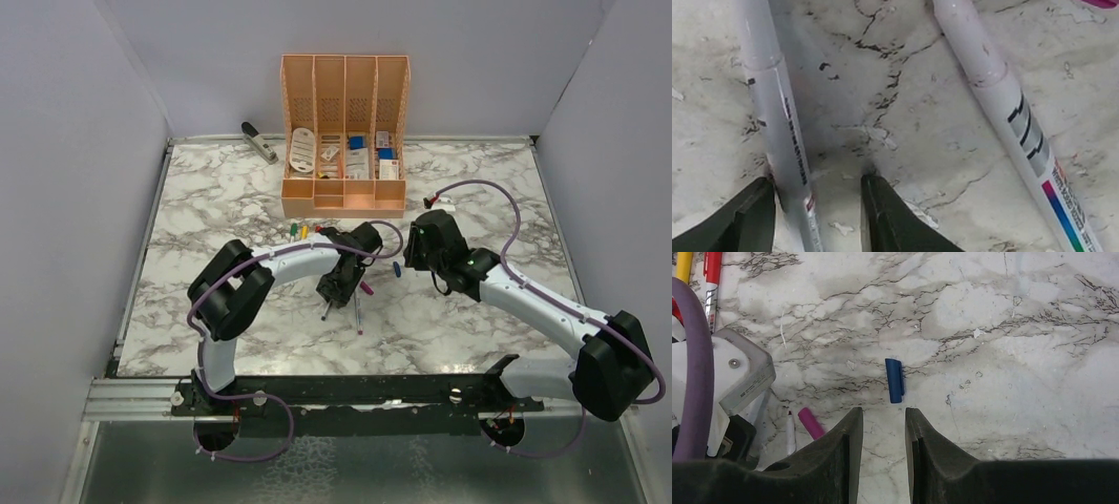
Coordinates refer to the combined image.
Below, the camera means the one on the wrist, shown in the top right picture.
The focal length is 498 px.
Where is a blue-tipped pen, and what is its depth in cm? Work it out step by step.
Pixel: (770, 67)
Endpoints: (752, 101), (792, 91)
Span in pixels = sqrt((792 - 752)^2 + (101 - 91)^2) = 41 px
Physical span ≈ 1.0 cm
Distance = focal length * physical span / span in pixels = 498 * 1.0 / 41 = 12.1 cm
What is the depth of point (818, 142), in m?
0.14
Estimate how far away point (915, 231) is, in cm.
9.9
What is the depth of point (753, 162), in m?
0.14
